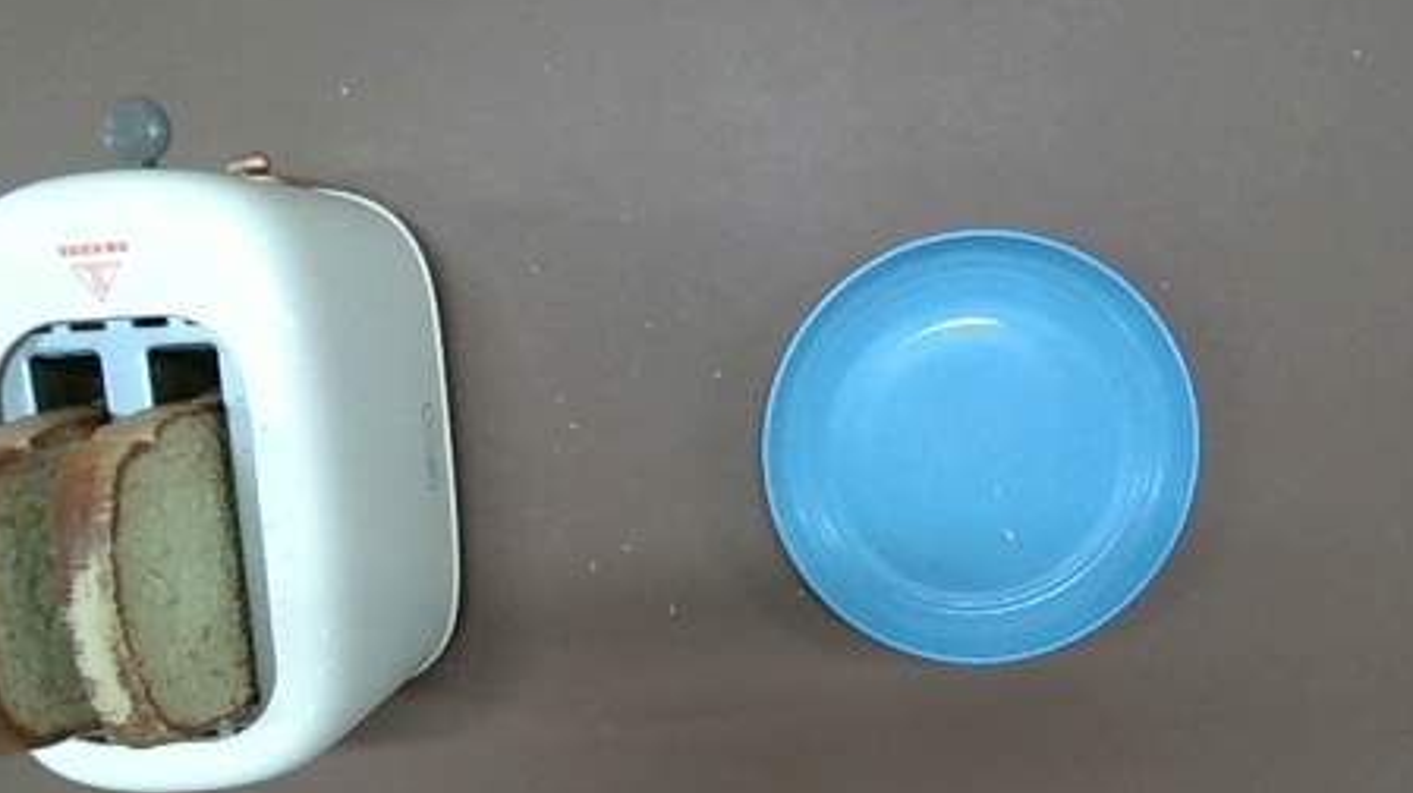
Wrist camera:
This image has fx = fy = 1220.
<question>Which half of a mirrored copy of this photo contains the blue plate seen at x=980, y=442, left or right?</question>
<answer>Left.</answer>
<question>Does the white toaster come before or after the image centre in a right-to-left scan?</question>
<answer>After.</answer>
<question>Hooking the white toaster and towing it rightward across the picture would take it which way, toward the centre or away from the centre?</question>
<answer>Toward the centre.</answer>
